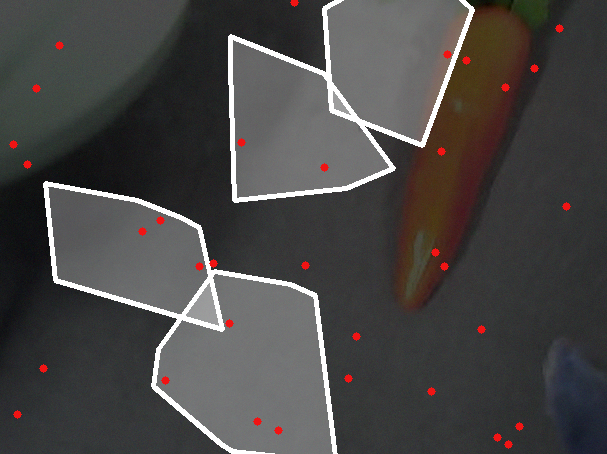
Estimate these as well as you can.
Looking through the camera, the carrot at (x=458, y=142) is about 35.6 cm away.
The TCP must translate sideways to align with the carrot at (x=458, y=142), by 8.2 cm right.
